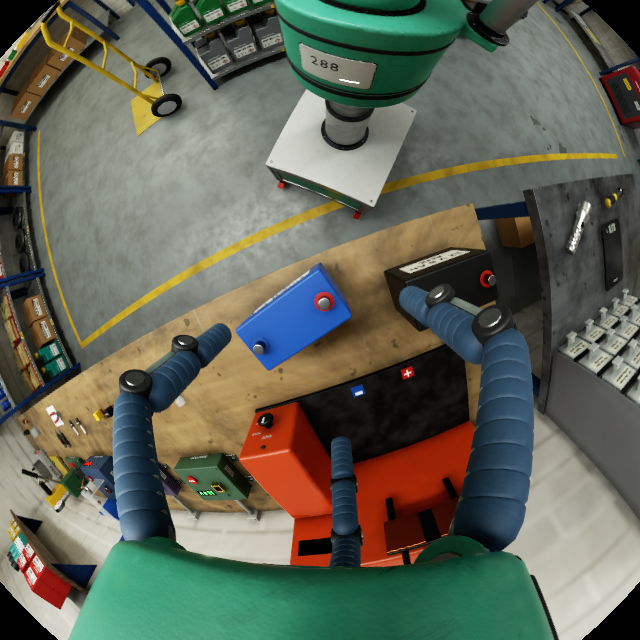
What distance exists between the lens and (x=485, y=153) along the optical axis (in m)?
1.05

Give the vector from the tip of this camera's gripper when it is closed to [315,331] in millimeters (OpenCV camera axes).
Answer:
(-8, -16, 174)

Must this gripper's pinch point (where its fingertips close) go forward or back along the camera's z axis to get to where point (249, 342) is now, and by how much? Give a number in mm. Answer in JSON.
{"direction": "forward", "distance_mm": 181}

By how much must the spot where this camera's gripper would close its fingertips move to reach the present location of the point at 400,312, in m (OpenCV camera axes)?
(0.138, -0.044, 0.255)

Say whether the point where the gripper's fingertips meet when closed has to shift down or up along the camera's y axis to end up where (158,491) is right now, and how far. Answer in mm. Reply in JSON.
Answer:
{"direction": "down", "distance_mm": 16}

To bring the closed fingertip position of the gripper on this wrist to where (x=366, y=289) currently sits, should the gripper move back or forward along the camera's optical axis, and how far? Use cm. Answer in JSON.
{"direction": "forward", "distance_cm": 28.6}

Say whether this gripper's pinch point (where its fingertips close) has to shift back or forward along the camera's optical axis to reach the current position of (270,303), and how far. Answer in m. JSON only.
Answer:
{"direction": "forward", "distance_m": 0.166}

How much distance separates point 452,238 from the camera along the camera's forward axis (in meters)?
0.42

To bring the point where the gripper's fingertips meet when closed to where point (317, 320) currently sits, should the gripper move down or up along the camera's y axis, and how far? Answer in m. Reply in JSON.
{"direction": "up", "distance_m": 0.030}

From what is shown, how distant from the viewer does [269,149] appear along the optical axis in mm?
1111

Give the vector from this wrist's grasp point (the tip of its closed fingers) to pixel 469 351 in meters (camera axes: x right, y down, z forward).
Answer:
(0.047, -0.021, -0.093)

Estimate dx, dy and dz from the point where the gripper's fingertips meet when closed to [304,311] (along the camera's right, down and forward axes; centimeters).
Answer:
(-2.3, -4.2, 16.6)

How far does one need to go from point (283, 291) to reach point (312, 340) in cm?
8.3

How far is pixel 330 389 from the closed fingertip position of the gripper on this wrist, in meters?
0.36

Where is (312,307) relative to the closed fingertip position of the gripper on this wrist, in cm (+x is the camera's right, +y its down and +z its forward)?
(-1.2, -4.8, 16.4)

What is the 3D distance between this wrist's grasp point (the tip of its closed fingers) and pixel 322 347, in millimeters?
322

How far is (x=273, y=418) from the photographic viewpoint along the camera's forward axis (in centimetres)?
44.5

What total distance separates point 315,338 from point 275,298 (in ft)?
0.26

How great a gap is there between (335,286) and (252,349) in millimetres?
155

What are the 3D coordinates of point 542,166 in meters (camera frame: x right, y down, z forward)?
(1.594, -1.099, 1.021)
